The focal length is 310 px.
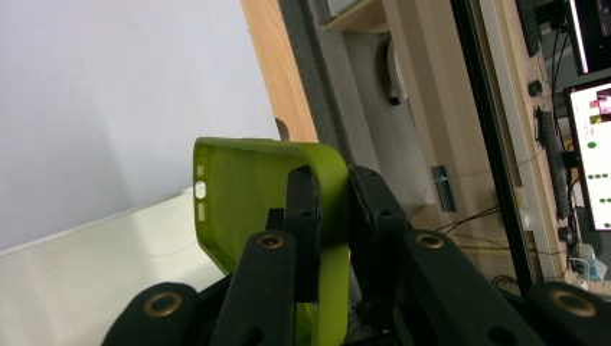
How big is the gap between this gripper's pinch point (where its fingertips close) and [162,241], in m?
0.27

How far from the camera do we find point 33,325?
246 millimetres

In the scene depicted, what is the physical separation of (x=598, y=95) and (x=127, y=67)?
5.239 feet

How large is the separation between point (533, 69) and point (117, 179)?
5.059ft

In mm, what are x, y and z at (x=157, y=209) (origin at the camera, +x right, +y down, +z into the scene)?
(-152, 38, 322)

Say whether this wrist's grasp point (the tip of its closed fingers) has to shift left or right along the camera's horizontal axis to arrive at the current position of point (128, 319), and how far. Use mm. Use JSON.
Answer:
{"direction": "left", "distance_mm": 38}

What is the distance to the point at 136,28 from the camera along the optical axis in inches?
13.14

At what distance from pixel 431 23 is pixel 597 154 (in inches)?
33.34

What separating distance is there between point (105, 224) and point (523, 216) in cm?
135.4

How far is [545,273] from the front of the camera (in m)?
1.19

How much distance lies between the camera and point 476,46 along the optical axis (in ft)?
2.87

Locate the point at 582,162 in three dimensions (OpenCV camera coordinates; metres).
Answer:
(1.147, -0.043, 1.282)

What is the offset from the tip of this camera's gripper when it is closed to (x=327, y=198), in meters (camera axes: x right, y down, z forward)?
(-0.002, 0.001, -0.023)

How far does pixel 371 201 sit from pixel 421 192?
208.9cm

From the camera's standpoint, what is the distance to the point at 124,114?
314 mm

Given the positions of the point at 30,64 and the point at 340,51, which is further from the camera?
the point at 340,51

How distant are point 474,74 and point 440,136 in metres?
0.48

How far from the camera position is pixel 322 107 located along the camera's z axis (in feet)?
4.87

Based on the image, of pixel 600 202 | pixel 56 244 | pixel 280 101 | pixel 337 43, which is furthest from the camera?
pixel 337 43

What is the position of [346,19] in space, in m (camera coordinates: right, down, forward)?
(0.203, -0.746, 1.521)

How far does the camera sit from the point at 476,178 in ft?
4.17

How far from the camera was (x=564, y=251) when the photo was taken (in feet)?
4.00

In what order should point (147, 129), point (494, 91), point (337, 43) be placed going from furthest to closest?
point (337, 43)
point (494, 91)
point (147, 129)

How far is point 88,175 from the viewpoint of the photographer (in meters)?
0.29

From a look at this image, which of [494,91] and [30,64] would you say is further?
[494,91]

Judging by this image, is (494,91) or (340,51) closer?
(494,91)

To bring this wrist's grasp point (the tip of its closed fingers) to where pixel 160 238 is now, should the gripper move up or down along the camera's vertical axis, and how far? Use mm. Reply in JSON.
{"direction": "down", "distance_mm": 61}
